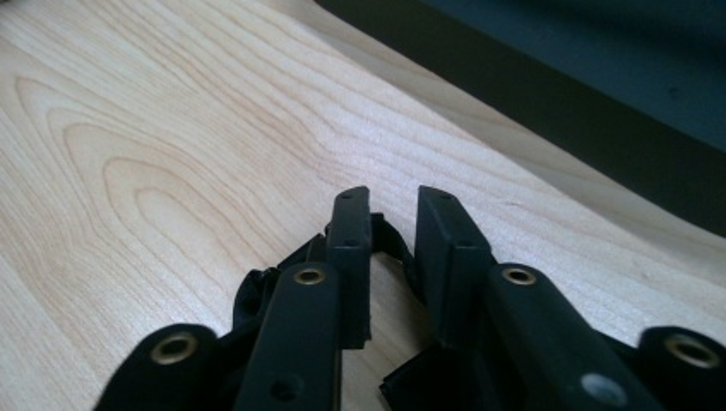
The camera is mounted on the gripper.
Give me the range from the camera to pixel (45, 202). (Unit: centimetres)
approximately 13.8 centimetres

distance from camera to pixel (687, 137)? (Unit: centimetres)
approximately 9.3 centimetres

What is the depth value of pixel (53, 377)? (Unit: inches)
approximately 4.4 inches

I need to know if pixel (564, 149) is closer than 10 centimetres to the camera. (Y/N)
N

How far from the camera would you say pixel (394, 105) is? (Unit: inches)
approximately 5.6 inches

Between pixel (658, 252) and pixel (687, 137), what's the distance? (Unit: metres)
approximately 0.036 metres

